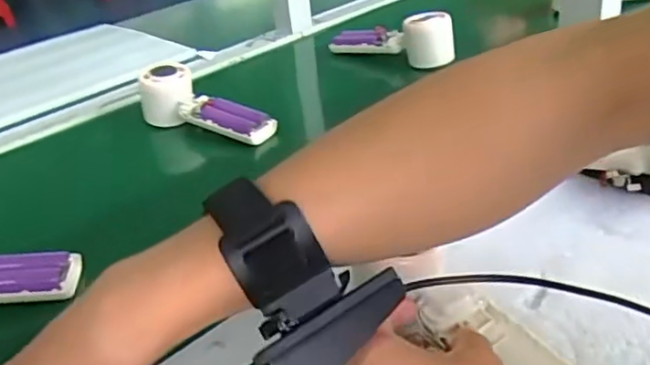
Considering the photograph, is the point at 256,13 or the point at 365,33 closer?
the point at 365,33

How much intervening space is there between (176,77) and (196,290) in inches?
18.29

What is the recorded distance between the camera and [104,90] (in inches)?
30.38

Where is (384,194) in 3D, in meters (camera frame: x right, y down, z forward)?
(0.024, 0.005, 0.257)

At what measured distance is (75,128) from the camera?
0.701 m

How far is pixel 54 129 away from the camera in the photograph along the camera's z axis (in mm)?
700

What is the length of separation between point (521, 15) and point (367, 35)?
554 mm

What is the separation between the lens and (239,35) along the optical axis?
1.335 m

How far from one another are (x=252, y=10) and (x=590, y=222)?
3.089ft

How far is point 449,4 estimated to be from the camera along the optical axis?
1.128m

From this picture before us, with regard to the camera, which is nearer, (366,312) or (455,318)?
(366,312)

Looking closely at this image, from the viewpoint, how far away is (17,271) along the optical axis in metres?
0.448

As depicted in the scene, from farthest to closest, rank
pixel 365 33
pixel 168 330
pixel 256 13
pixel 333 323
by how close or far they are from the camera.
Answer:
pixel 256 13
pixel 365 33
pixel 333 323
pixel 168 330

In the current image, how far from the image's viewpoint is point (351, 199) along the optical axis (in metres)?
0.256

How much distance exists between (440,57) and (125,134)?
376mm

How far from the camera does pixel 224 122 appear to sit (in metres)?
0.636

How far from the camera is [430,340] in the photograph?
0.345 meters

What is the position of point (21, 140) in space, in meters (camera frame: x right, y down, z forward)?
(-0.329, -0.046, 0.675)

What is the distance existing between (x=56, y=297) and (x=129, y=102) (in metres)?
0.342

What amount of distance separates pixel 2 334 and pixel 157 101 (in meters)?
0.292

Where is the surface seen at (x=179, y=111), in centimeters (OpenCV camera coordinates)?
(-15.5, -7.5, 66.5)

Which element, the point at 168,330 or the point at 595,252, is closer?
the point at 168,330

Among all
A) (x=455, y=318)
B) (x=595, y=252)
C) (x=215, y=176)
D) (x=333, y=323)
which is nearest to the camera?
(x=333, y=323)
